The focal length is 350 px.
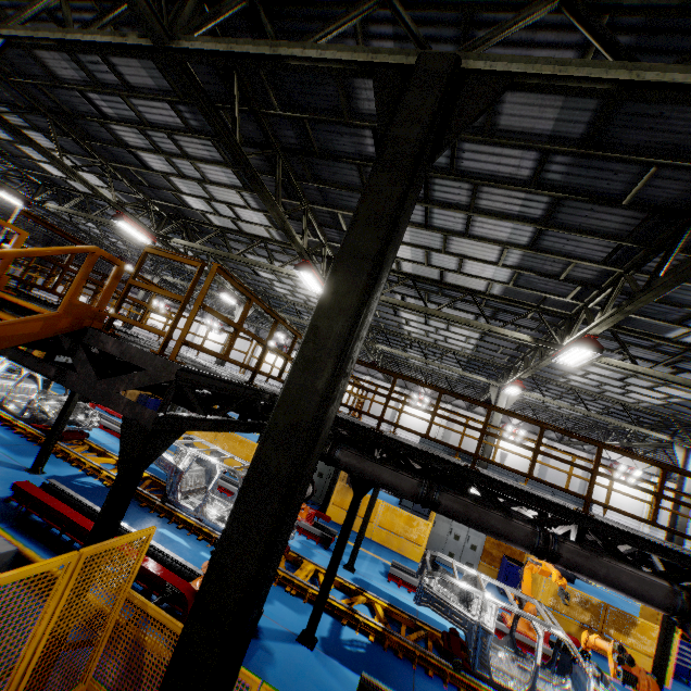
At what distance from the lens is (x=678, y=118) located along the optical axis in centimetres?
429

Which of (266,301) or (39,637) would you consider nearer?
(39,637)

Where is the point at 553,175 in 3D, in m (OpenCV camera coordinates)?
(3.44, -2.81, 5.74)

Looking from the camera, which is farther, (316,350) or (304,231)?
(304,231)

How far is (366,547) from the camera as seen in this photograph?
12.7m

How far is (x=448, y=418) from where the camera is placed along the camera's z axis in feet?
23.4

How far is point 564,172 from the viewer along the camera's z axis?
5.61 metres

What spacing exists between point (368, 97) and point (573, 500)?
2286 cm

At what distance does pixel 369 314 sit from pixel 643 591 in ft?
20.9

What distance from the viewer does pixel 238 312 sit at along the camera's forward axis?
2105cm

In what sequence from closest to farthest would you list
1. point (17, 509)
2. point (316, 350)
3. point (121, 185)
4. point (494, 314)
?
point (316, 350)
point (17, 509)
point (494, 314)
point (121, 185)

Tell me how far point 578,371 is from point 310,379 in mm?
14986

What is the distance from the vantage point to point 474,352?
17153 millimetres

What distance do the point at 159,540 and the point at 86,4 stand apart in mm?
10635

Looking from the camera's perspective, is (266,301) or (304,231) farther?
(266,301)

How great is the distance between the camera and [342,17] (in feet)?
13.5

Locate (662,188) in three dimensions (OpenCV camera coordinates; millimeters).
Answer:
(4793, -2378, 5246)

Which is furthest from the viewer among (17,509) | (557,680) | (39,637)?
(557,680)

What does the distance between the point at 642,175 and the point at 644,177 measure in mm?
91

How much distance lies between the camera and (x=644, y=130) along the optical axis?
15.0 feet

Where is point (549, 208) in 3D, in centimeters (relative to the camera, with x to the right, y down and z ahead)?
(379, -256, 645)

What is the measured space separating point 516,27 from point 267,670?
30.8 feet

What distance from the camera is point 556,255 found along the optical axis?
758 cm
